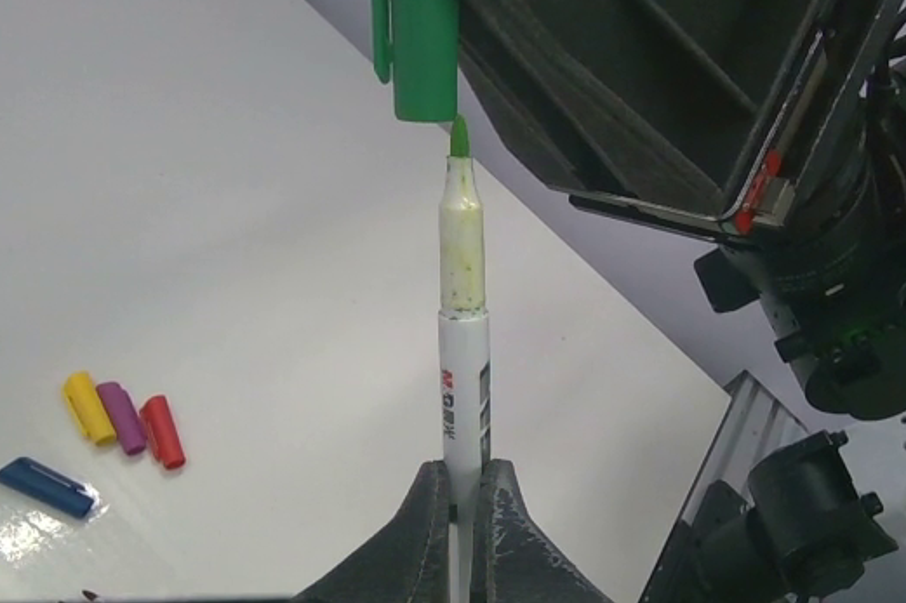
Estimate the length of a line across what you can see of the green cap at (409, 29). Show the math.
True size ≈ 1.5 cm
Opposite edges: (373, 31), (458, 28)
Size in pixels = sqrt((458 - 373)^2 + (31 - 28)^2) = 85 px
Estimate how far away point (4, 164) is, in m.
0.418
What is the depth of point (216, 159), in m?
0.524
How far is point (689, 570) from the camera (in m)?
0.502
